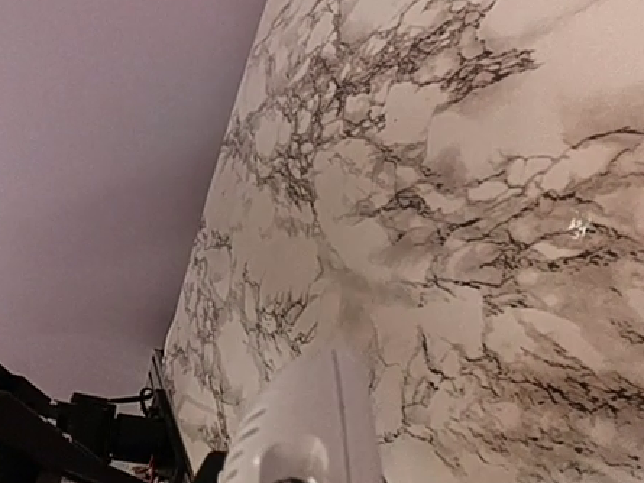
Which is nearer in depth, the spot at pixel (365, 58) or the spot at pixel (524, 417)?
The spot at pixel (524, 417)
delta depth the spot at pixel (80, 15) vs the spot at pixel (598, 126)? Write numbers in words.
Forty-seven centimetres
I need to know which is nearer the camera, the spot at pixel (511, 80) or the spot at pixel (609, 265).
The spot at pixel (609, 265)
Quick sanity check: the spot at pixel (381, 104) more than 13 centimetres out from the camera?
Yes
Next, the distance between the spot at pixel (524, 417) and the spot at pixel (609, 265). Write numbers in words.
Six centimetres
